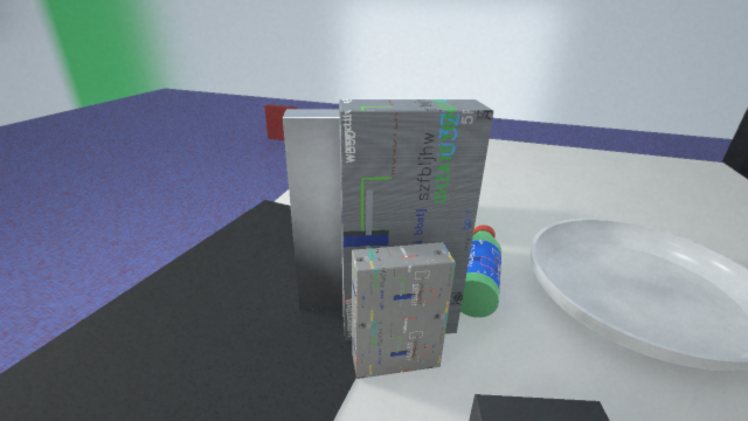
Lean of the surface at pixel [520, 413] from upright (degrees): 90
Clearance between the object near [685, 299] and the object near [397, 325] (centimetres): 14.3
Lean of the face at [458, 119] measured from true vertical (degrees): 0
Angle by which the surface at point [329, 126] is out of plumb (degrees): 0
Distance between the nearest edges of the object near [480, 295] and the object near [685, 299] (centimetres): 3.4
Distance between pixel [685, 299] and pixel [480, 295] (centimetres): 25.0
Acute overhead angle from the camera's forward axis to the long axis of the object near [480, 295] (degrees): 17
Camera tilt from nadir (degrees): 62
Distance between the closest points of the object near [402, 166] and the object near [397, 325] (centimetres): 1.0
